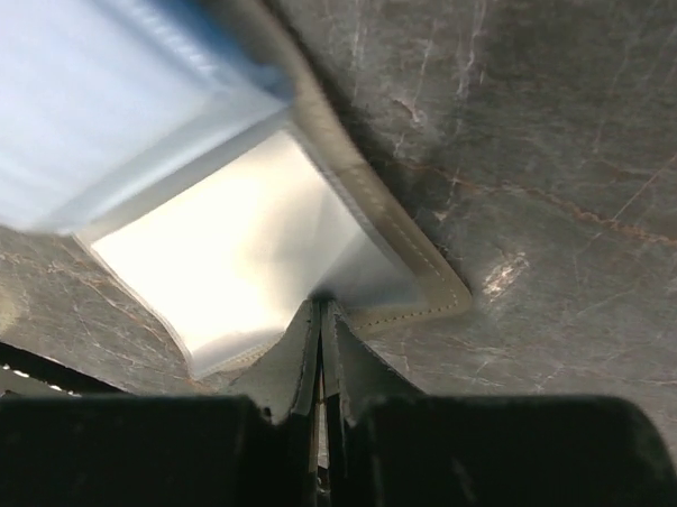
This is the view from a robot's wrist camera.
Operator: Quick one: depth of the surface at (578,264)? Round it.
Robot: 5 in
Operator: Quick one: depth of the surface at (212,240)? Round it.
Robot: 6 in
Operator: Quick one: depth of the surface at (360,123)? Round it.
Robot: 4 in
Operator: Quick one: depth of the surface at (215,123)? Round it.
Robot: 4 in
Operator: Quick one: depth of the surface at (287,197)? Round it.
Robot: 5 in
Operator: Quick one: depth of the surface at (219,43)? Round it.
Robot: 4 in
